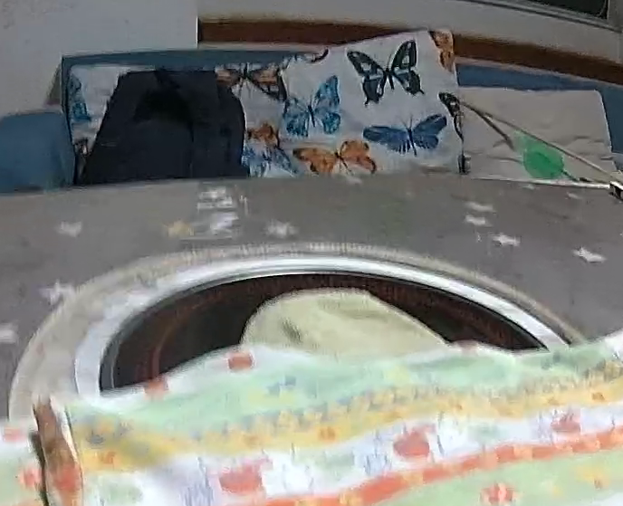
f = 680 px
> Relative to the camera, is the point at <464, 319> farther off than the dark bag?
No.
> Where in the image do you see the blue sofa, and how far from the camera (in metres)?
<15, 155>, 1.30 m
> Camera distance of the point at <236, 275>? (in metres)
~0.42 m.
